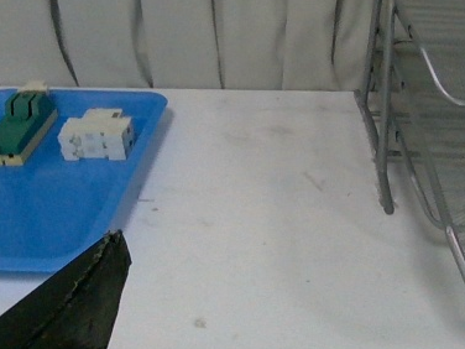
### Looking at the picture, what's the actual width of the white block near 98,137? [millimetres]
81

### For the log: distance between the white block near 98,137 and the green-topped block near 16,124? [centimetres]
11

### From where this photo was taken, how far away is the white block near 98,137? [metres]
0.56

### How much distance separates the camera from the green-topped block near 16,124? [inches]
23

